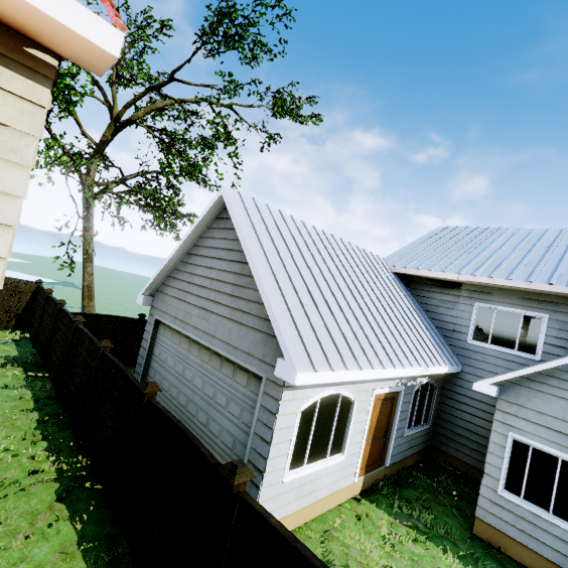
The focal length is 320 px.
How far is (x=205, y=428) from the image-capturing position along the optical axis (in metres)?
7.18

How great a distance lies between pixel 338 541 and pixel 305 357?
4.03 metres

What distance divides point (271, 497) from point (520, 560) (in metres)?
5.70

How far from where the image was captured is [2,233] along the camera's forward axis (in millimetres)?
2580

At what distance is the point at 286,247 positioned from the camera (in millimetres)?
7729

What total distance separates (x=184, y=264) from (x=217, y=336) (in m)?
2.73

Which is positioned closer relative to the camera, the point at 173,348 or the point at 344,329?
the point at 344,329

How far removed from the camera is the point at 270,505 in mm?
5825

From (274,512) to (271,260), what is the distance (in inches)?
184

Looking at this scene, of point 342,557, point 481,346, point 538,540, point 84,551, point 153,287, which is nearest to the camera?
point 84,551

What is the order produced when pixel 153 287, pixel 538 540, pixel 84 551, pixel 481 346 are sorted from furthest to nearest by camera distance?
pixel 481 346
pixel 153 287
pixel 538 540
pixel 84 551

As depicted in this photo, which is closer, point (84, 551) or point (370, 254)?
point (84, 551)

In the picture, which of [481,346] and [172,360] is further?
[481,346]

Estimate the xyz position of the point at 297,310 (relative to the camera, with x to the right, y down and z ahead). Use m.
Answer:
(0.27, 0.52, 6.24)

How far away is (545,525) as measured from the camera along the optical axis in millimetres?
6610

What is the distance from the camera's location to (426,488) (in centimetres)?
894

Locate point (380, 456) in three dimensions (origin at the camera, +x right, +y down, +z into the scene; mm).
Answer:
(2588, 4629, 8703)

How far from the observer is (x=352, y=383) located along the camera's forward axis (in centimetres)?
714

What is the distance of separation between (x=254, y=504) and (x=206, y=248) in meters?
5.94

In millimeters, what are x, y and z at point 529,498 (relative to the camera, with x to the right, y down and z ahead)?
(5265, 4589, 6892)

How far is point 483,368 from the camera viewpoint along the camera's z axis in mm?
10342

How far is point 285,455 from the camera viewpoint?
5.92m

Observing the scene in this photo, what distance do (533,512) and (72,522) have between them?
8911 millimetres
